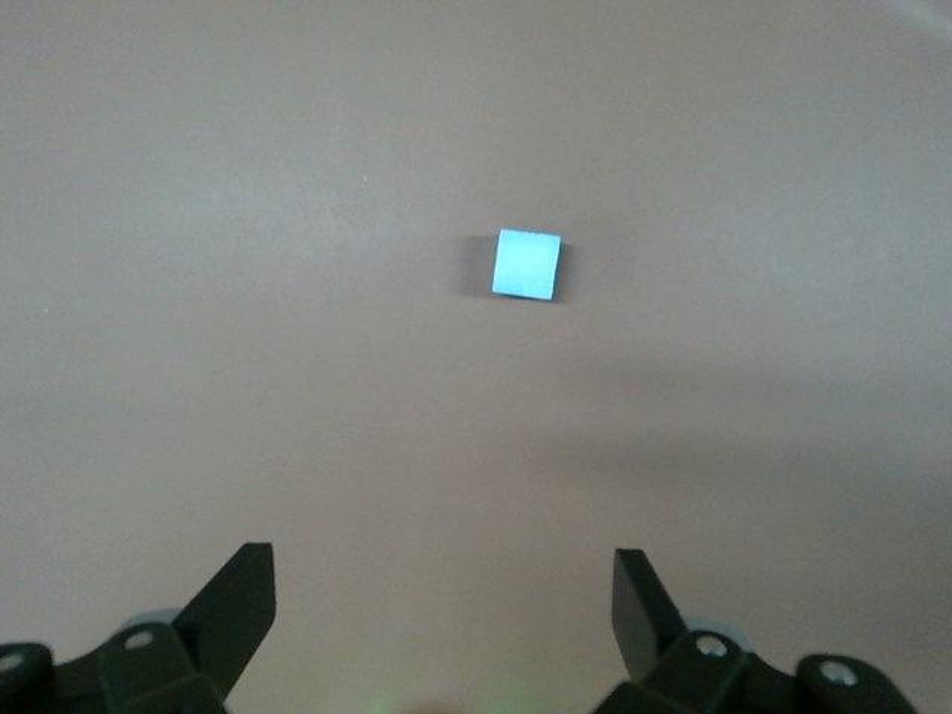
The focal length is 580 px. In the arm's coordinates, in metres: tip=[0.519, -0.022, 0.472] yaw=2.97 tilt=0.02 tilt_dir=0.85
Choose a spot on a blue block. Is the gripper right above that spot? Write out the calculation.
Blue block: at (527, 256)
Spot straight below the gripper: (477, 373)
Gap right in the picture: about 0.052 m
Gap up in the picture: about 0.121 m
Picture right, in the arm's axes = (cos(yaw), sin(yaw)) = (cos(2.97), sin(2.97)) = (-0.985, 0.171)
Picture up, in the arm's axes = (-sin(yaw), cos(yaw)) = (-0.171, -0.985)
Move = gap right * picture right + gap up * picture up = 0.052 * (-0.985, 0.171) + 0.121 * (-0.171, -0.985) = (-0.072, -0.110) m
Goal = tip + move = (0.519, -0.022) + (-0.072, -0.110) = (0.447, -0.132) m
Length of the move = sqrt((-0.072)^2 + (-0.110)^2) = 0.131 m
Lined up (within 0.02 m)? 0.131 >= 0.02, so no
